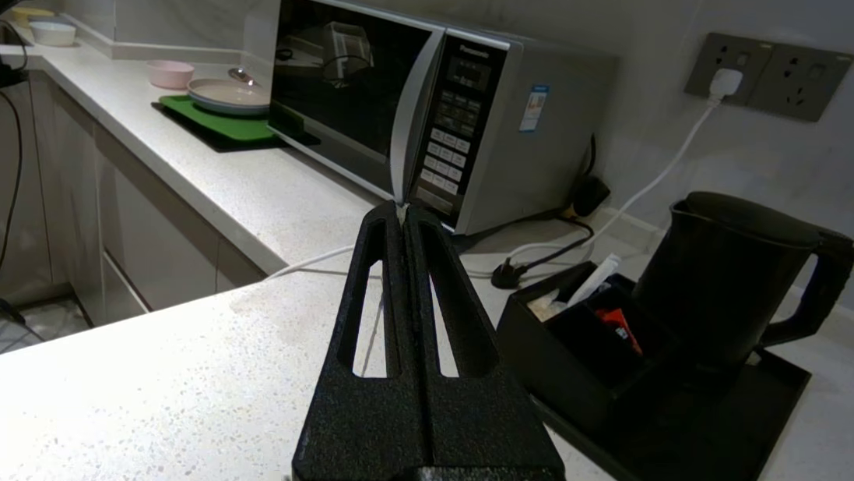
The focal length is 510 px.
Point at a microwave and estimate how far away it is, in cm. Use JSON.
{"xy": [447, 112], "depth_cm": 66.7}
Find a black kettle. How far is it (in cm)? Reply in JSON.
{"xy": [734, 250], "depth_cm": 48.5}
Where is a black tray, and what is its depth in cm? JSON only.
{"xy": [683, 445], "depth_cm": 46.1}
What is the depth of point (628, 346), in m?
0.470
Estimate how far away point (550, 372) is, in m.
0.448
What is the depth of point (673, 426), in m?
0.481
